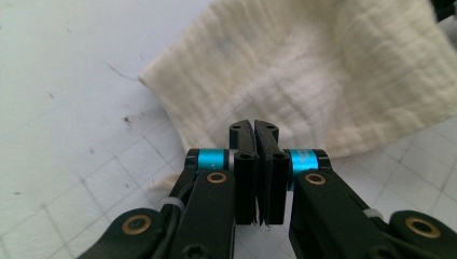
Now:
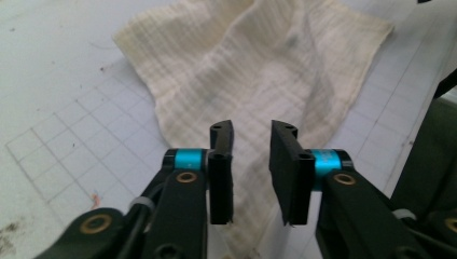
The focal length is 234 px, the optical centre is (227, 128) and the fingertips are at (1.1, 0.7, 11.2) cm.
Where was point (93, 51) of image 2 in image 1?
[113, 81]
